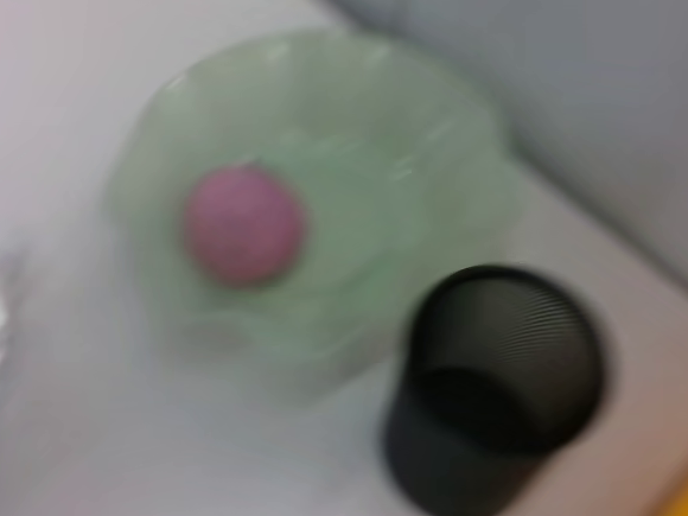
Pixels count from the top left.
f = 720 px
- Find the depth of point (x=560, y=86). (in millimetres) Return JSON.
- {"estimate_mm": 433}
- More than 300 mm between the camera and the plate located at (x=431, y=139)? Return JSON.
- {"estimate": true}
- Which has the lower depth value, point (x=405, y=299) or point (x=552, y=413)? Return JSON.
- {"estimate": "point (x=552, y=413)"}
